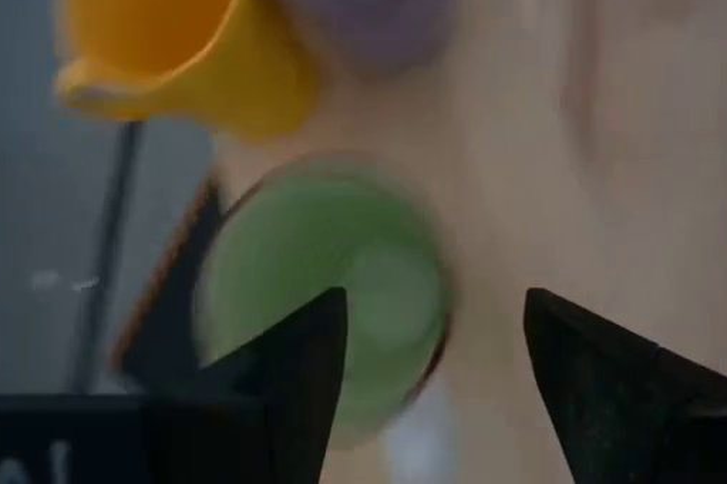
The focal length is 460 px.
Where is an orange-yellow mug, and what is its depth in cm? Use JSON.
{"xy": [182, 44], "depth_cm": 21.6}
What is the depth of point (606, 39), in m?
0.378
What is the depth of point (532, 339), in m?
0.102
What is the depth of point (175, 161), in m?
1.338
